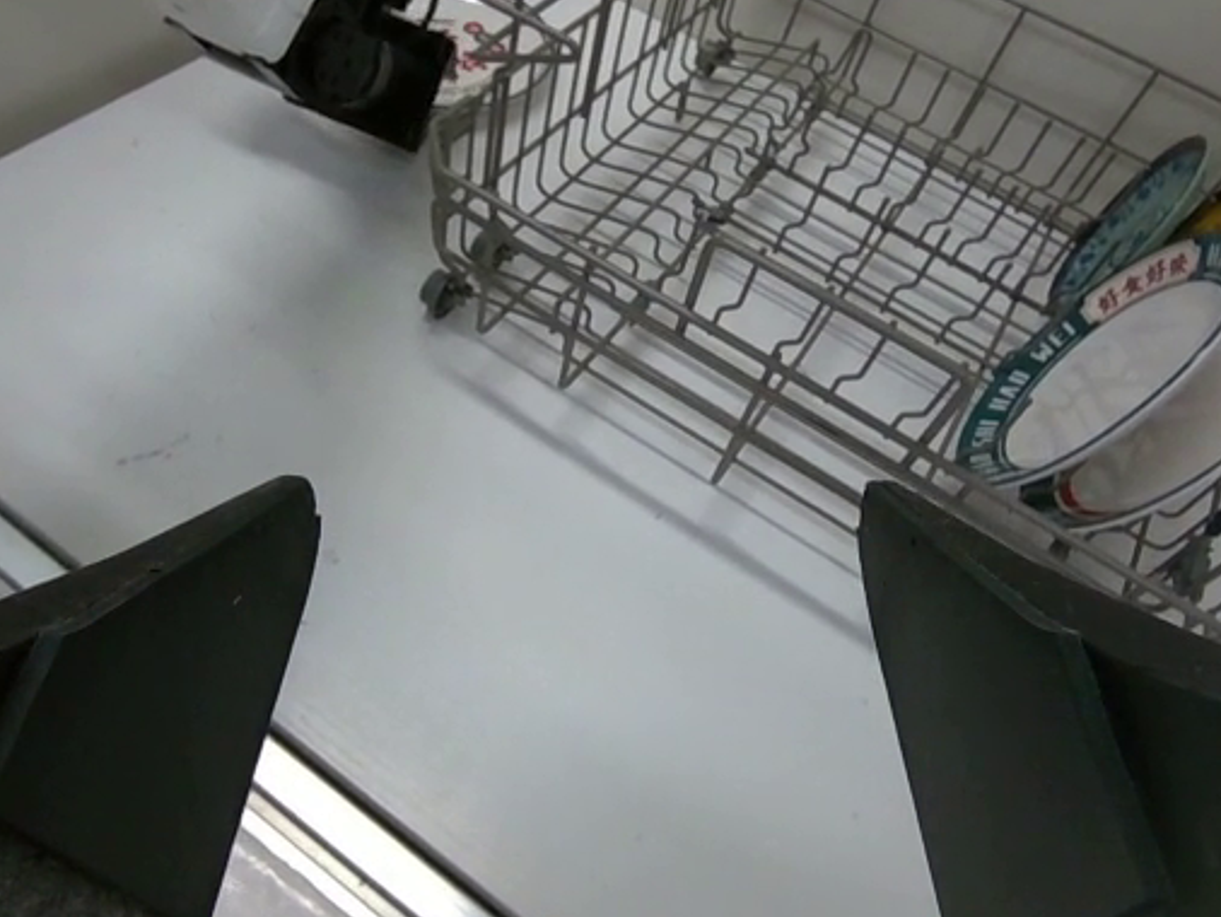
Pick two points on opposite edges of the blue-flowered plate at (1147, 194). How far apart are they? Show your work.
True size ≈ 14.3 cm
Edge pixels: (1051, 296), (1205, 160)
Size in pixels = √((1205 − 1051)² + (296 − 160)²) = 205 px
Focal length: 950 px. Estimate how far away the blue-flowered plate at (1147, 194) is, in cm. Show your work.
Distance = focal length × true size / size in pixels = 950 × 14.3 / 205 = 66.3 cm
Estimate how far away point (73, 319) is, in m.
0.585
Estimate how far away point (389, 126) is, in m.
0.650
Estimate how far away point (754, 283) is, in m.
0.702
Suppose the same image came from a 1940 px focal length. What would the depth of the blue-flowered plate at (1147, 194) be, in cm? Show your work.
Distance = focal length × true size / size in pixels = 1940 × 14.3 / 205 = 135.3 cm
